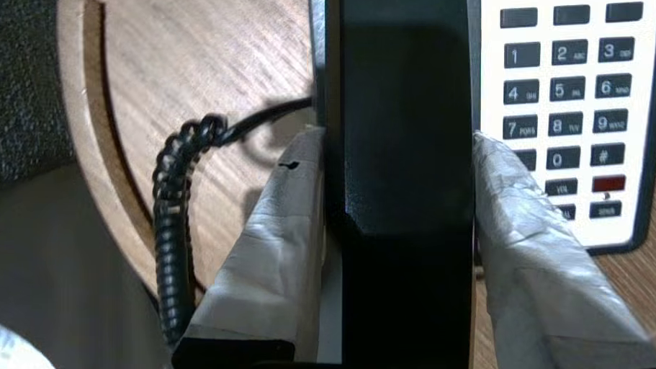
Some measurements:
When you look at this picture and think about how far things are from the camera, which would you say is nearer, the spot at pixel (528, 104) or the spot at pixel (40, 196)? Reply in plain English.
In this photo, of the spot at pixel (528, 104) and the spot at pixel (40, 196), the one closer to the camera is the spot at pixel (528, 104).
When you look at this picture and think about how far things are from the camera, which would you say is nearer, the spot at pixel (346, 198) or the spot at pixel (524, 154)? Reply in plain English.
In this photo, of the spot at pixel (346, 198) and the spot at pixel (524, 154), the one closer to the camera is the spot at pixel (346, 198).
When you look at this picture and think about how far things are from the camera, which would you say is nearer, the spot at pixel (358, 85) or the spot at pixel (594, 98)? Reply in plain English.
In this photo, of the spot at pixel (358, 85) and the spot at pixel (594, 98), the one closer to the camera is the spot at pixel (358, 85).
How far does the spot at pixel (528, 104) sit from the spot at pixel (358, 85)? Reply in plain English.
The distance from the spot at pixel (358, 85) to the spot at pixel (528, 104) is 5.5 inches.
Report the depth value at the spot at pixel (199, 99). Reply in plain English.
The spot at pixel (199, 99) appears at a camera distance of 9.9 inches.
